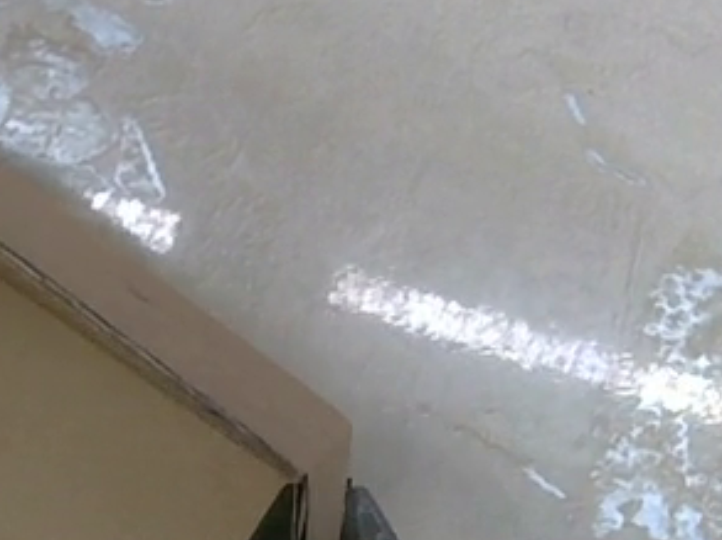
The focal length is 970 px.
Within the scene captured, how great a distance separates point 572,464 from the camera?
25.1 centimetres

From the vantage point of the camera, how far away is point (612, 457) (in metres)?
0.251

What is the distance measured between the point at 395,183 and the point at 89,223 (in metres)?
0.084

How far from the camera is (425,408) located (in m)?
0.255

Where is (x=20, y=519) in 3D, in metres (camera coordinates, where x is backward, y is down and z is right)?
(-0.250, 0.066, -0.091)

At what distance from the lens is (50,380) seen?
0.258 meters

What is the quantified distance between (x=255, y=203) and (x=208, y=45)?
0.045 m

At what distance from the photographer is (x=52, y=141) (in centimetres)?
26.8

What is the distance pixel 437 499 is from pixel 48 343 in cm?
11.3

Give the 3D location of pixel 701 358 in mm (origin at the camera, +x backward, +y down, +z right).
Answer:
(-254, 23, 89)

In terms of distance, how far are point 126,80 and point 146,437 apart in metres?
0.097

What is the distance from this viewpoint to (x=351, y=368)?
0.842 ft

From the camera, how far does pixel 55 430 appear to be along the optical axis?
0.837ft

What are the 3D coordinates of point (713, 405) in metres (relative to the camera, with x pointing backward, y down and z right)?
(-0.252, 0.036, 0.092)

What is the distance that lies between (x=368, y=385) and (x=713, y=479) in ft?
0.306

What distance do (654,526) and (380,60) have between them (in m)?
0.143

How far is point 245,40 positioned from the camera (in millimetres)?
270

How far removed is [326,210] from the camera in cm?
26.3
